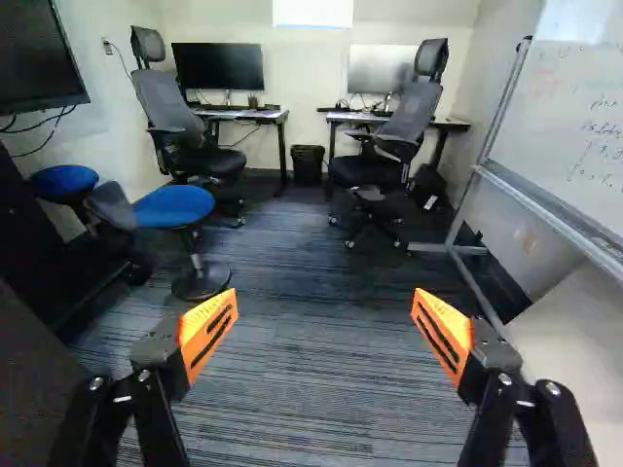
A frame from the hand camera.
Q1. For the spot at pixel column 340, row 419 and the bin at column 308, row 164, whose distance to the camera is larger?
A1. The bin at column 308, row 164

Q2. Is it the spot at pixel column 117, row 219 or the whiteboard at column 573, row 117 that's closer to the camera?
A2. The whiteboard at column 573, row 117

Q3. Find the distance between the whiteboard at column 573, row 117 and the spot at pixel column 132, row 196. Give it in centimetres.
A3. 287.5 cm

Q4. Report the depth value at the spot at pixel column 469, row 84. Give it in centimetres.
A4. 202.7 cm

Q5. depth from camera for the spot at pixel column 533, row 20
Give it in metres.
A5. 1.302 m

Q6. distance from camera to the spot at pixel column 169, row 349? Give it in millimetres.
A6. 113 mm

